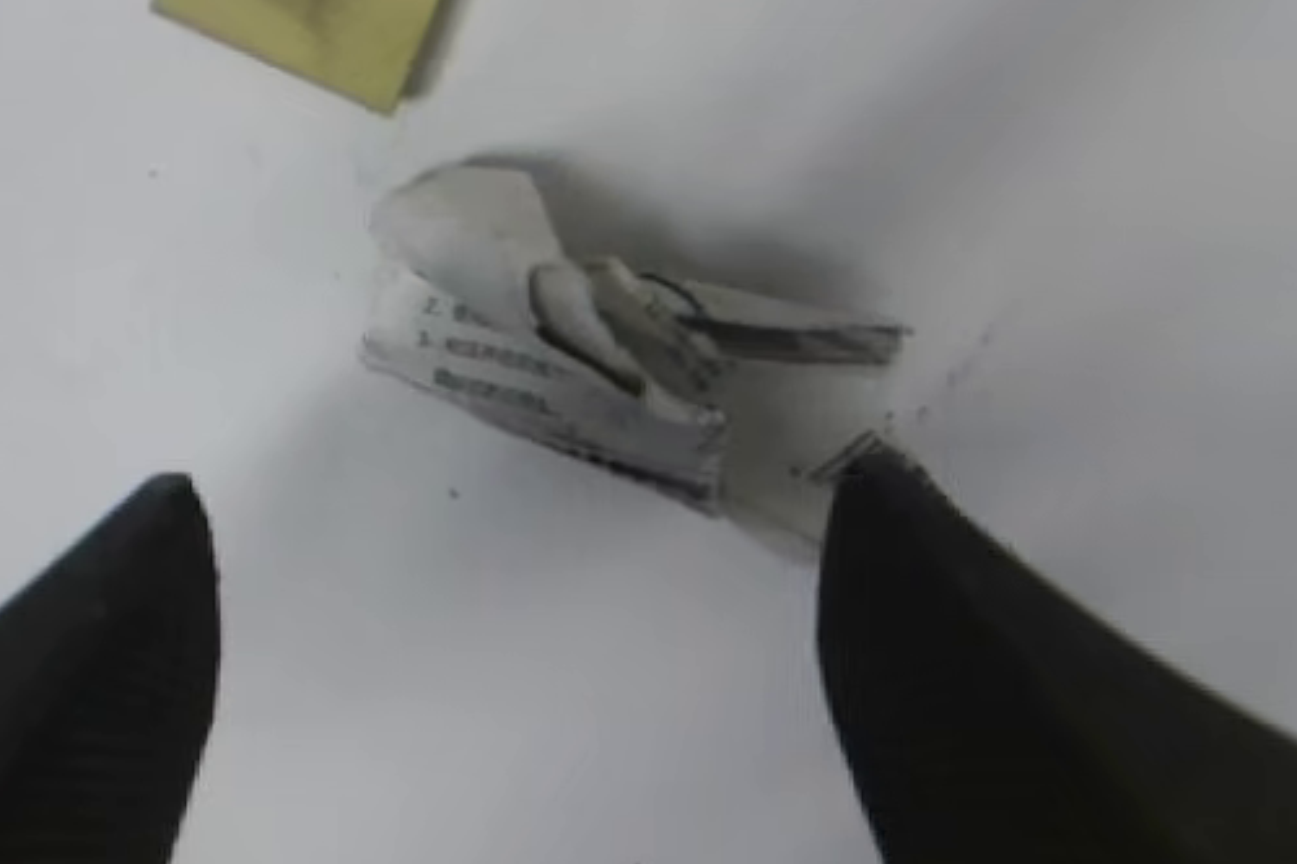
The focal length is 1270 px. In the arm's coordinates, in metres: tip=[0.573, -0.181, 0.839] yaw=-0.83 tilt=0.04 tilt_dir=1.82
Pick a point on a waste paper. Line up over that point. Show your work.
Waste paper: at (595, 338)
Going straight down, the gripper lands at: (531, 372)
Gap right in the image ~ 0.007 m
Gap up in the image ~ 0.012 m
Image right, in the arm's axes = (cos(yaw), sin(yaw)) = (cos(-0.83), sin(-0.83)) = (0.675, -0.738)
Image up, in the arm's axes = (-sin(yaw), cos(yaw)) = (0.738, 0.675)
Move = gap right * image right + gap up * image up = 0.007 * (0.675, -0.738) + 0.012 * (0.738, 0.675) = (0.014, 0.003) m
Goal = tip + move = (0.573, -0.181) + (0.014, 0.003) = (0.587, -0.178) m
Distance to move = sqrt(0.014**2 + 0.003**2) = 0.014 m
Lined up before moving (within 0.02 m)? 0.014 < 0.02, so yes
